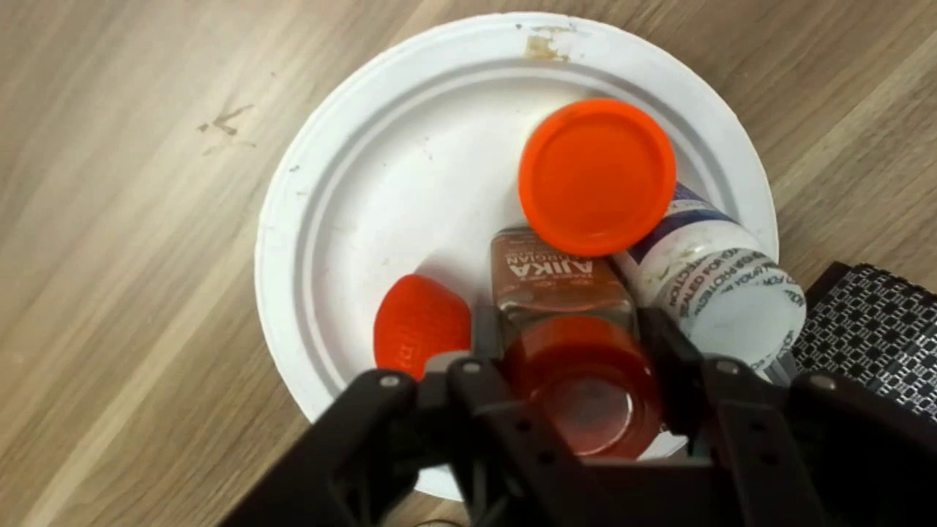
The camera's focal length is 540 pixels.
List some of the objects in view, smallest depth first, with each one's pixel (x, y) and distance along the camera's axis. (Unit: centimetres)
orange bottle cap: [591, 378], 13.2 cm
white bottle: [708, 273], 14.6 cm
orange bottle cap: [596, 176], 16.4 cm
black patterned box: [869, 325], 20.8 cm
white paper plate: [411, 162], 22.2 cm

